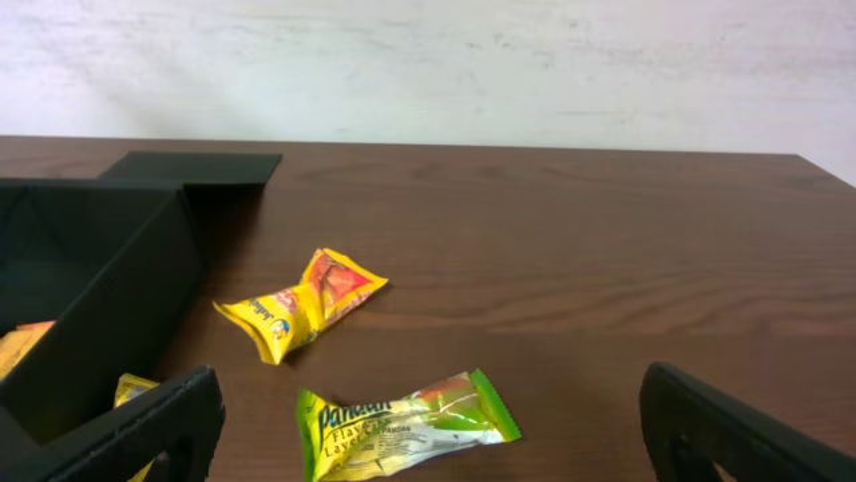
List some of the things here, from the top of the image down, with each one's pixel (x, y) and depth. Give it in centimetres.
1. black box: [117, 260], 25.5 cm
2. yellow snack packet: [332, 284], 32.8 cm
3. green snack packet: [464, 410], 24.9 cm

